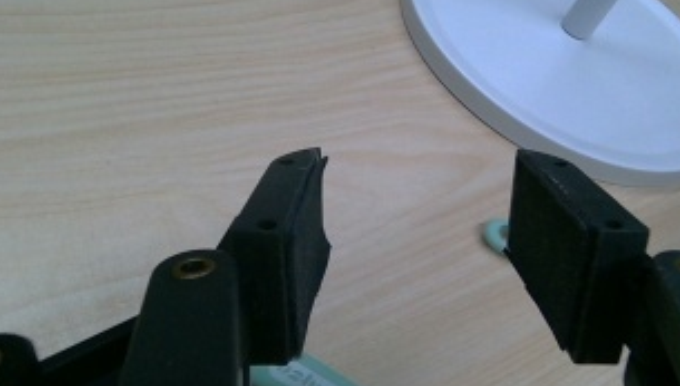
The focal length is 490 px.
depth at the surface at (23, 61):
0.191 m
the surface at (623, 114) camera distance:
0.239 m
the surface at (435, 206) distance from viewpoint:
0.193 m
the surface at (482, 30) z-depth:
0.250 m
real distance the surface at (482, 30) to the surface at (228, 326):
0.231 m
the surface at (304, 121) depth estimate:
0.203 m
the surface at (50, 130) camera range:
0.177 m
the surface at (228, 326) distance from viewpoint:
0.063 m
